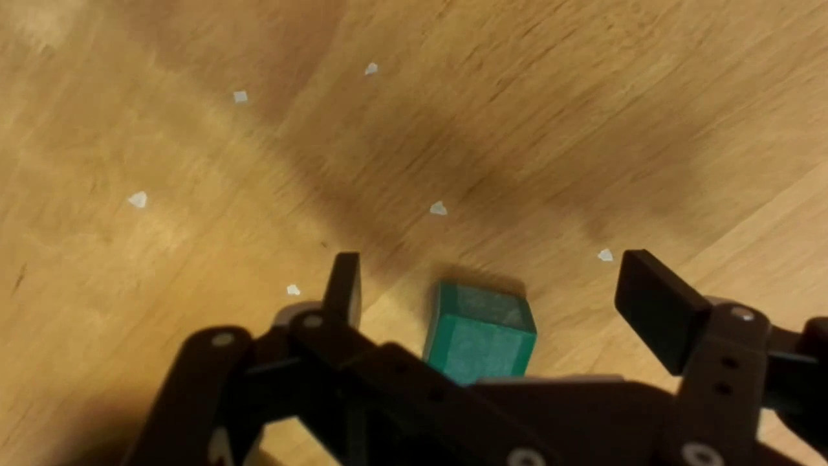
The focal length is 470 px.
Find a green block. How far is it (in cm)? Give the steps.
Location: (481, 338)
Endpoints: (429, 327), (532, 349)
Span in pixels = √((532 - 429)² + (349 - 327)²) = 105 px
True span ≈ 3.9 cm
Depth = focal length · true span / span in pixels = 470 · 3.9 / 105 = 17.5 cm
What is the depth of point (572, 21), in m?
0.167
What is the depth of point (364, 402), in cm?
9.0
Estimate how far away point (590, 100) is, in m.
0.175
